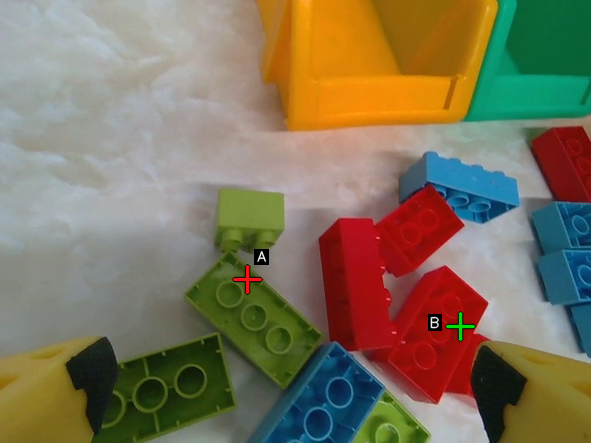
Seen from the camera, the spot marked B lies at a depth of 18.9 cm.
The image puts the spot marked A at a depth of 18.3 cm.
